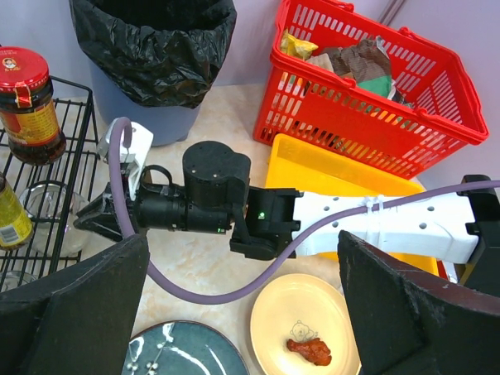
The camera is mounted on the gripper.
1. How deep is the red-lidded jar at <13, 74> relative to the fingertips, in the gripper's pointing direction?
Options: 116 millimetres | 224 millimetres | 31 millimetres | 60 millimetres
224 millimetres
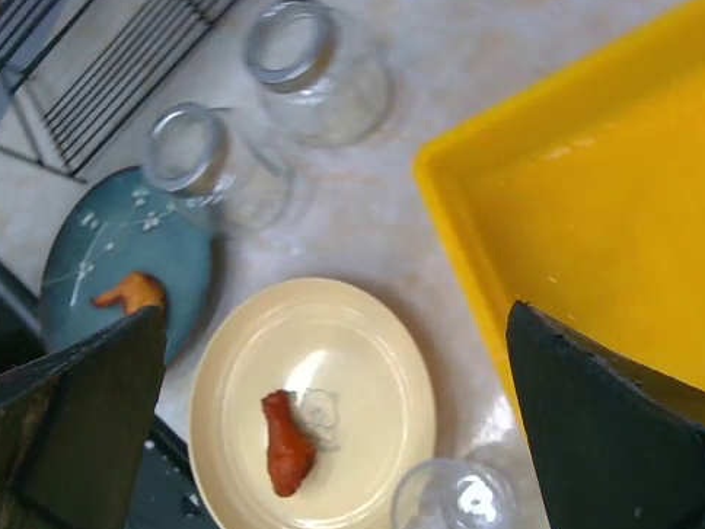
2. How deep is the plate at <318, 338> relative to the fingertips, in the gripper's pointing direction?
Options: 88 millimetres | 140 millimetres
140 millimetres
